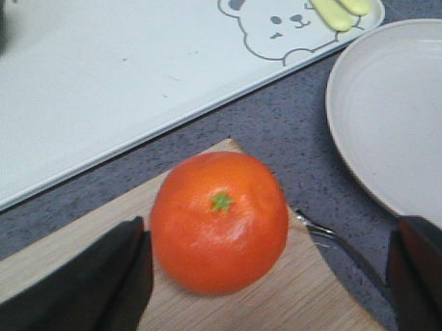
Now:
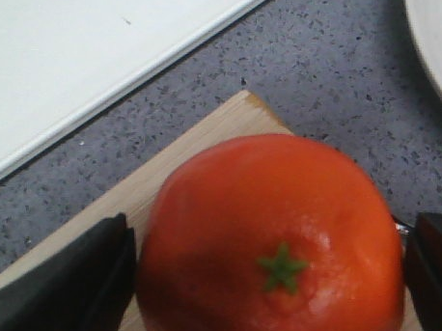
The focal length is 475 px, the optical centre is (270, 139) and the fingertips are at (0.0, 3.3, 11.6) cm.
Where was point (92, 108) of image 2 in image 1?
[139, 139]
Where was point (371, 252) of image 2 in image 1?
[266, 202]
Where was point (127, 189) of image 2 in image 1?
[149, 187]
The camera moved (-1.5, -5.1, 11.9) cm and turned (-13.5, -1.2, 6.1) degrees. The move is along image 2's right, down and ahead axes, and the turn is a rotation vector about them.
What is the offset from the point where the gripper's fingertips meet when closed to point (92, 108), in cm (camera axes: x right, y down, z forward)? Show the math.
Same point in image 1: (139, 139)
Lens distortion: small
Without the rotation = (139, 139) rotated by (13.5, 1.2, -6.1) degrees = (141, 39)
Disparity in y = 39 − 108 = -69 px
Pixels from centre = 39 − 139 = -100 px
Depth = (focal length × move down − pixels from centre × move ahead) ÷ disparity = (475 × (-5.1) − (-100) × 11.9) ÷ (-69) = (-2422.5 − (-1190)) ÷ (-69) = -1232.5 ÷ (-69) = 17.9 cm
Right of the camera = (x − centre x) × depth ÷ focal length = (92 − 270) × 17.9 ÷ 475 = -6.7 cm
Down from the camera = (y − centre y) × depth ÷ focal length = (108 − 139) × 17.9 ÷ 475 = -1.2 cm
From the fingertips = (right, down, depth) − fingertips = (-6.7, -1.2, 17.9) − (0.0, 3.3, 11.6) = (-6.7, -4.5, 6.3) cm
Is that point where the fingertips would close? no
